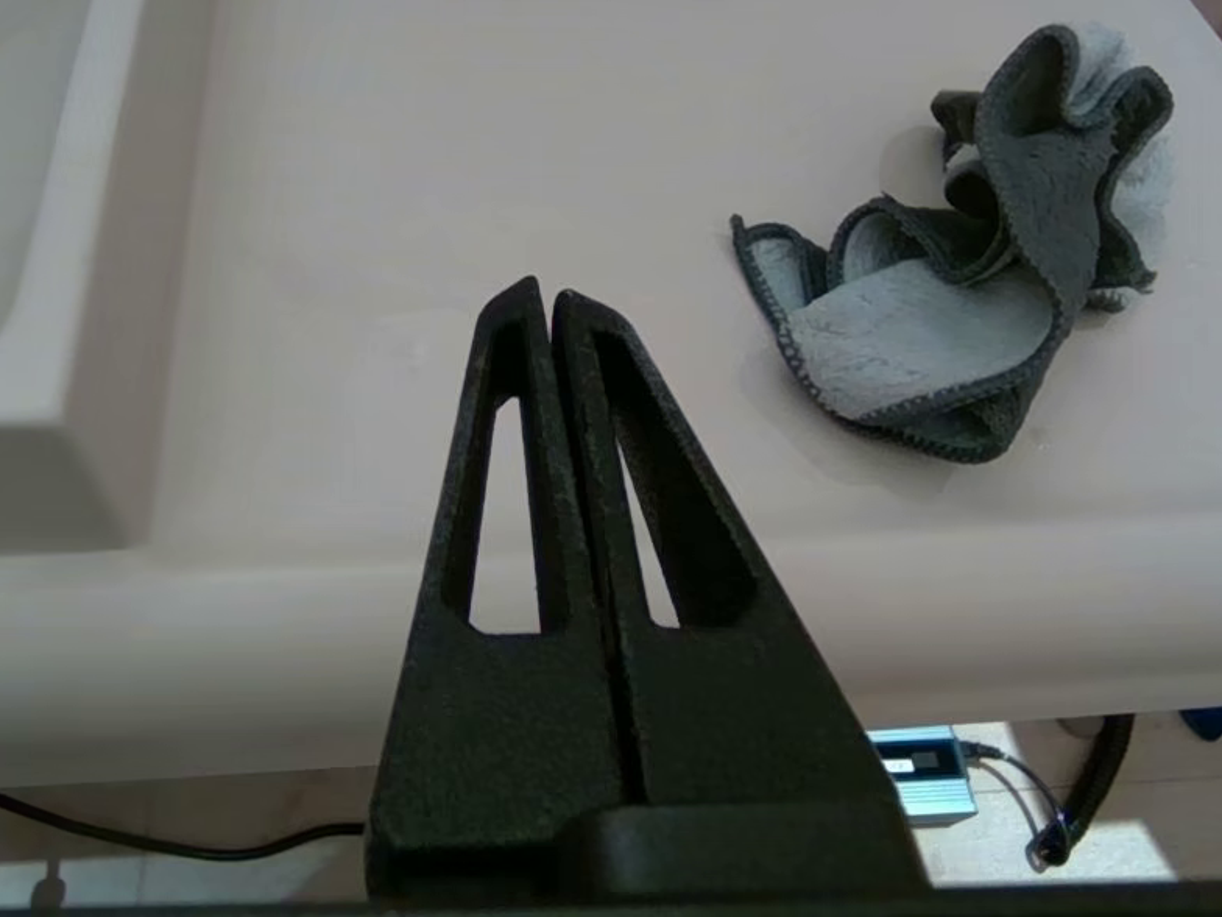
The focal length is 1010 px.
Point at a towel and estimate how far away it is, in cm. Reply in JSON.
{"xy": [920, 314], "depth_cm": 26.0}
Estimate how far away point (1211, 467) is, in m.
0.27
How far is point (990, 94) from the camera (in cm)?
25.5
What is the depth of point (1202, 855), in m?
0.91
